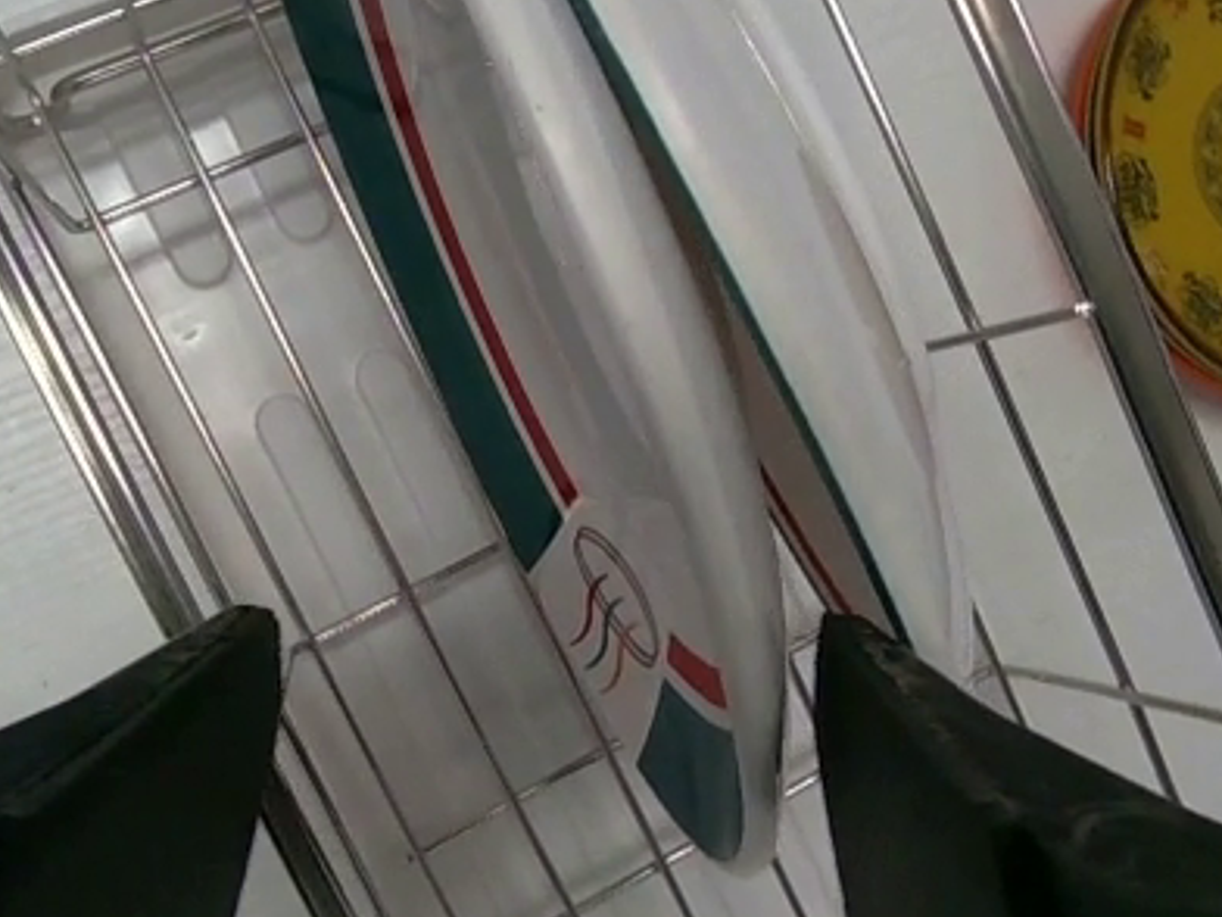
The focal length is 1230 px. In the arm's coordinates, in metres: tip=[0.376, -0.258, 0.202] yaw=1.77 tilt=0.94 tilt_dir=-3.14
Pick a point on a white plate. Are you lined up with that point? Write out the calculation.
White plate: at (625, 363)
Where the gripper would land if lowered straight down: (391, 586)
Gap right in the image ≈ -0.002 m
Gap up in the image ≈ 0.028 m
Image right, in the arm's axes = (cos(yaw), sin(yaw)) = (cos(1.77), sin(1.77)) = (-0.198, 0.980)
Image up, in the arm's axes = (-sin(yaw), cos(yaw)) = (-0.980, -0.198)
Move = gap right * image right + gap up * image up = -0.002 * (-0.198, 0.980) + 0.028 * (-0.980, -0.198) = (-0.027, -0.008) m
Target = tip + move = (0.376, -0.258) + (-0.027, -0.008) = (0.349, -0.266) m
Distance to move = sqrt((-0.027)^2 + (-0.008)^2) = 0.028 m
Lined up (within 0.02 m)? 0.028 >= 0.02, so no
